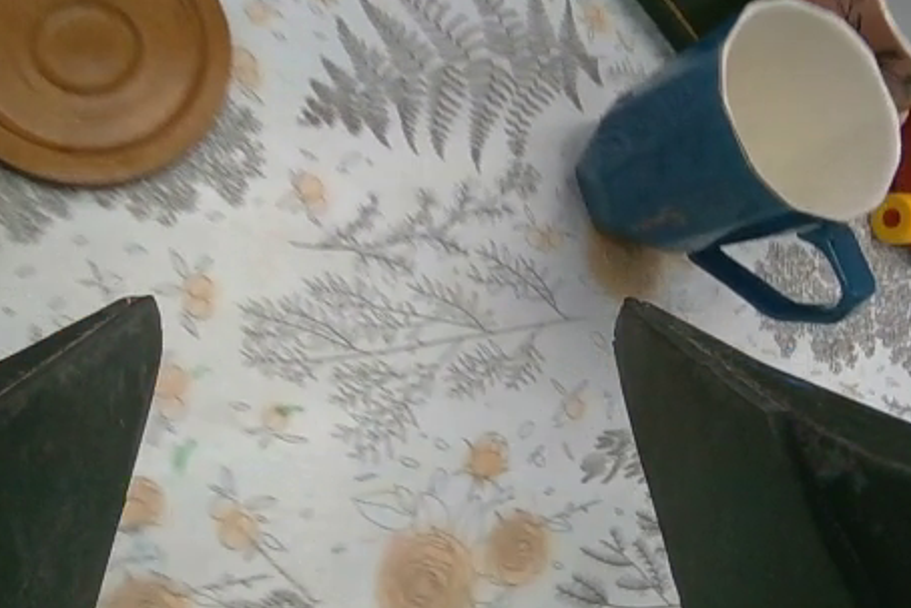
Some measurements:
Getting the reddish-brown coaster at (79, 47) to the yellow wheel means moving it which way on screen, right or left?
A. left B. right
B.
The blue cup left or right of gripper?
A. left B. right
B.
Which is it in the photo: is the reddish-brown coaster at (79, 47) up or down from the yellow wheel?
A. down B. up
B.
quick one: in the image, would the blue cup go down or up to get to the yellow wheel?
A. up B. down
B.
